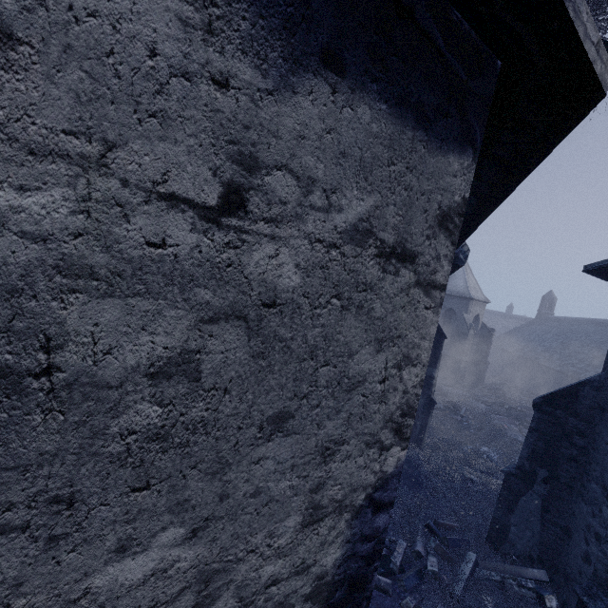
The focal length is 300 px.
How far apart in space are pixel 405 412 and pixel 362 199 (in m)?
1.55

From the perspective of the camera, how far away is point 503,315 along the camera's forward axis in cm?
6284

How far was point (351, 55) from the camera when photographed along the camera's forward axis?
1555 millimetres

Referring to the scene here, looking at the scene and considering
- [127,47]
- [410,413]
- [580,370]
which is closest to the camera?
[127,47]

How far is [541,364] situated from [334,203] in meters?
39.4

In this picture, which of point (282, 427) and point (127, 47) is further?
point (282, 427)

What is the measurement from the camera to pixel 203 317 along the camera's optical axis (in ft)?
4.54

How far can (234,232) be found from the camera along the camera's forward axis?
4.57ft

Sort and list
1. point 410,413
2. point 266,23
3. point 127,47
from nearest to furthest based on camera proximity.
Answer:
point 127,47 < point 266,23 < point 410,413

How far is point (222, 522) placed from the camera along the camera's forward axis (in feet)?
5.26

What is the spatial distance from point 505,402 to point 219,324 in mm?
26200

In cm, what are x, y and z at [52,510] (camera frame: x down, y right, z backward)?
(82, -99, -120)

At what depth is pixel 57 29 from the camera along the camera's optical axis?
99 centimetres

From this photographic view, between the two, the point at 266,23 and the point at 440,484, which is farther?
the point at 440,484

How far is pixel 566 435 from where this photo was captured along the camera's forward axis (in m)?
6.60

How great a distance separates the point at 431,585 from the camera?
5973 millimetres

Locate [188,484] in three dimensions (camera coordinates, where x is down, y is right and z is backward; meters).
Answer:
(0.88, -0.56, -1.47)

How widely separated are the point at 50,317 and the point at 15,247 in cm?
26

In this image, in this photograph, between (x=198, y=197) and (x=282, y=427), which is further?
(x=282, y=427)

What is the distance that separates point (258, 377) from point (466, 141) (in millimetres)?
2109

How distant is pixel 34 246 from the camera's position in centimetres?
105

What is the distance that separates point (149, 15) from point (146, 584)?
2.42 metres

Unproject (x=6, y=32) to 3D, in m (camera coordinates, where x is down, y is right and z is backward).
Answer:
(-0.84, -0.92, -0.94)
